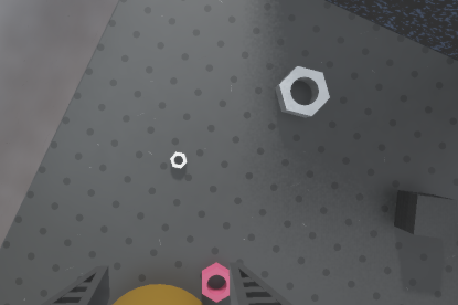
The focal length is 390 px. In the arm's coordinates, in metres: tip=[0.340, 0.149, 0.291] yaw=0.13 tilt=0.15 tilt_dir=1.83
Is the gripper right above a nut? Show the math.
Nut: at (174, 164)
Going straight down, the gripper lands at: (189, 195)
Error right in the image: about -0.012 m
Error up in the image: about 0.030 m
Image right, in the arm's axes = (cos(yaw), sin(yaw)) = (cos(0.13), sin(0.13)) = (0.992, 0.130)
Image up, in the arm's axes = (-sin(yaw), cos(yaw)) = (-0.130, 0.992)
Move = error right * image right + error up * image up = -0.012 * (0.992, 0.130) + 0.030 * (-0.130, 0.992) = (-0.016, 0.028) m
Target = tip + move = (0.340, 0.149) + (-0.016, 0.028) = (0.324, 0.177) m
Distance to move = sqrt((-0.016)^2 + 0.028^2) = 0.032 m
Lined up (within 0.02 m)? 0.032 >= 0.02, so no
